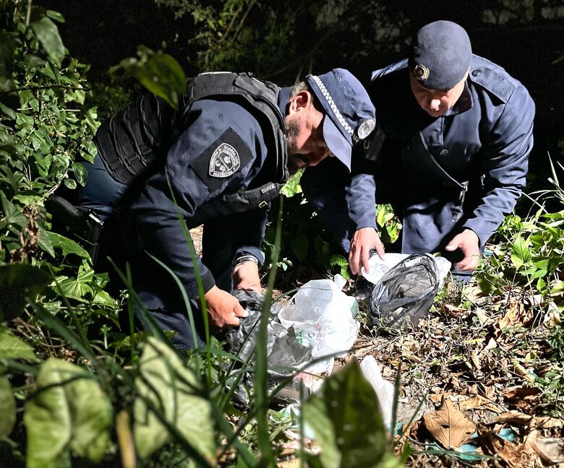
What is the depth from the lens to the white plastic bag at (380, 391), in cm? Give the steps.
Edge pixels: (363, 358), (391, 424)
Actual span across the view ≈ 29.9 cm
Span in pixels = √((391 - 363)² + (424 - 358)²) = 72 px
Focal length ≈ 630 px
Depth = focal length × actual span / span in pixels = 630 × 29.9 / 72 = 261.6 cm
